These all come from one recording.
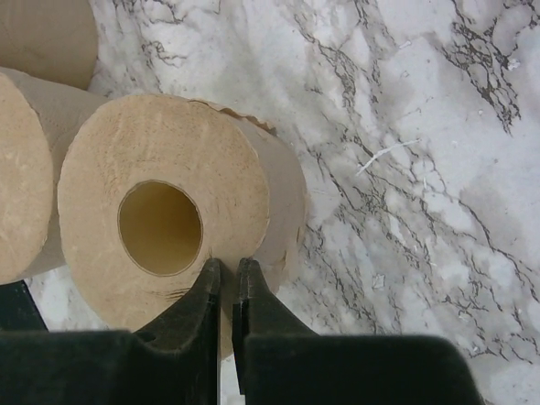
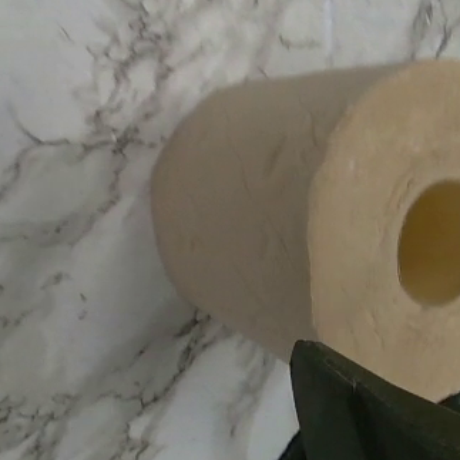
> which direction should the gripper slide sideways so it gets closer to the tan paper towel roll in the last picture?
Right
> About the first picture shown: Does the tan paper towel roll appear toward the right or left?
Left
